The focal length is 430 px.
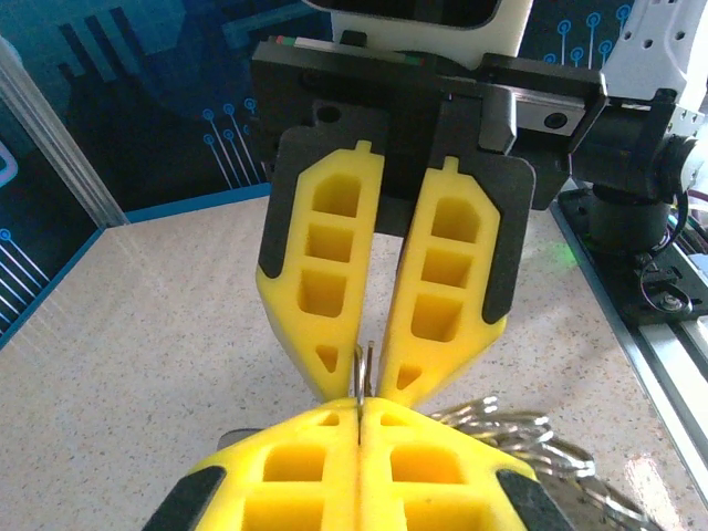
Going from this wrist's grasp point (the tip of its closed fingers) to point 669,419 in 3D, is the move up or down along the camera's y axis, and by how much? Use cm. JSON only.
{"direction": "down", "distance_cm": 7.0}

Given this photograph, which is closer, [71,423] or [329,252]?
[329,252]

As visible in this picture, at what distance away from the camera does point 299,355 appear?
0.097 metres

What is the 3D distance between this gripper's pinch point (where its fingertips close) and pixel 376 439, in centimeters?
2.2

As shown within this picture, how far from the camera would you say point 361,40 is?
12.1 centimetres

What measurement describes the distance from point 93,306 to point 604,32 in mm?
780

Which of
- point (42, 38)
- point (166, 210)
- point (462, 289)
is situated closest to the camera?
point (462, 289)

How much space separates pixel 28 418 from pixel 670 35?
664 millimetres

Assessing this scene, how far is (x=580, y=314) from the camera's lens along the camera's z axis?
37.0 centimetres

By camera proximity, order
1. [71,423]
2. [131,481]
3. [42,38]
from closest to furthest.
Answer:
[131,481] → [71,423] → [42,38]

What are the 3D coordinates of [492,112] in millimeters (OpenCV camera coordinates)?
(35, -38, 107)

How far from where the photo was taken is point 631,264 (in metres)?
0.387

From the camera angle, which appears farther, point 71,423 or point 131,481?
point 71,423

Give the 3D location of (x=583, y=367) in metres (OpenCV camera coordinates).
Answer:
(0.178, 0.080, 0.332)

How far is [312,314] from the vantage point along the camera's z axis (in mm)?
109

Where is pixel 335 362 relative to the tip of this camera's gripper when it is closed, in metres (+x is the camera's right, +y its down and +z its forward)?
(-0.005, -0.012, 0.005)

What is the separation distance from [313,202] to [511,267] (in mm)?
49

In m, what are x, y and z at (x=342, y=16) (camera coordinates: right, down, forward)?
(-0.003, -0.069, 0.118)

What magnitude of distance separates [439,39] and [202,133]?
0.672 meters

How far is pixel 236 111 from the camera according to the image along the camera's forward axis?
0.684m

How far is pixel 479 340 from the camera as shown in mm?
97

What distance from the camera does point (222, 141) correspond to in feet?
2.351

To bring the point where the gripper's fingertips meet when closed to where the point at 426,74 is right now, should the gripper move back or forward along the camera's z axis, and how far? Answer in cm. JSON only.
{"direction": "forward", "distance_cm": 1.8}

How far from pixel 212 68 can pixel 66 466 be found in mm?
546

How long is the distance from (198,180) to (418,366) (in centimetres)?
75.5

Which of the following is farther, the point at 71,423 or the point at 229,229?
the point at 229,229

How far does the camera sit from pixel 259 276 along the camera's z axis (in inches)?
3.93
